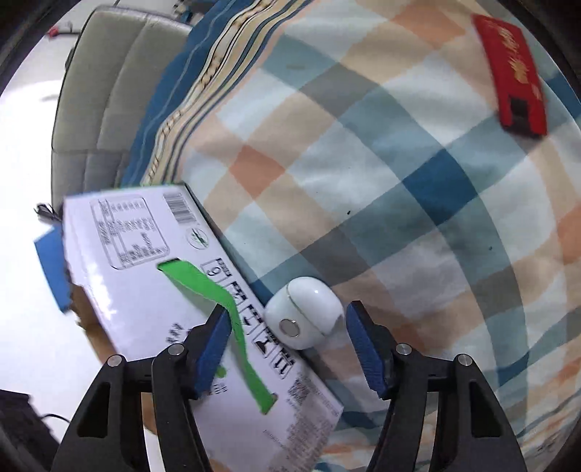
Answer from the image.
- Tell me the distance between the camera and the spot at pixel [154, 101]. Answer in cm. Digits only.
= 15.3
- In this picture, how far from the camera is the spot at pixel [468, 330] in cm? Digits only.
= 9.4
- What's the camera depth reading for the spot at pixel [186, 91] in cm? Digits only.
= 13.3
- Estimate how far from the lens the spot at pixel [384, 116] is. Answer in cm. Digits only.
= 8.9
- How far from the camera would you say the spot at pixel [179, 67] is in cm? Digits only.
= 12.9
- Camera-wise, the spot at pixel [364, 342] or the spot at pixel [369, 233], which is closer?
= spot at pixel [364, 342]
